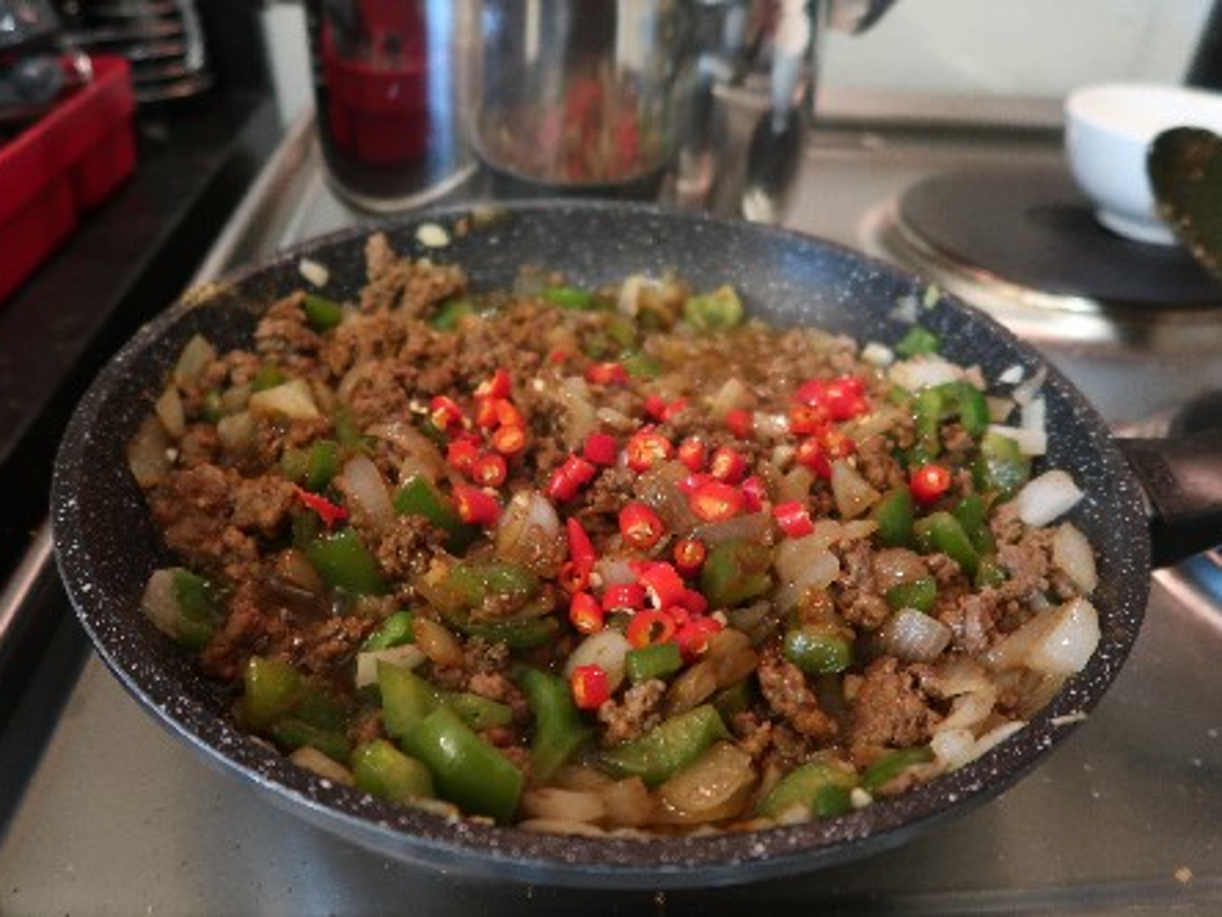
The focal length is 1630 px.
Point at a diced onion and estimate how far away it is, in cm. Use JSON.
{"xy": [1049, 640], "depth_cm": 39.6}
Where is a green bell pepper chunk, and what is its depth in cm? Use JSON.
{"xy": [667, 747], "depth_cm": 37.7}
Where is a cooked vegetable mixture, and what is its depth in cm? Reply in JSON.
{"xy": [609, 549], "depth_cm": 42.2}
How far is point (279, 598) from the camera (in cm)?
41.9
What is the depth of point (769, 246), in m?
0.534
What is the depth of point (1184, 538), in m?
0.426
